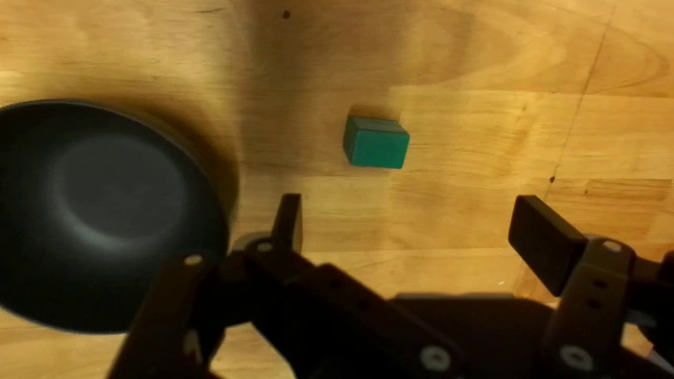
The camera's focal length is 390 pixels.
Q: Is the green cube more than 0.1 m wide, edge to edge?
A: No.
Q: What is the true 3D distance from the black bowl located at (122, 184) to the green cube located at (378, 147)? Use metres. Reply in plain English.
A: About 0.20 m.
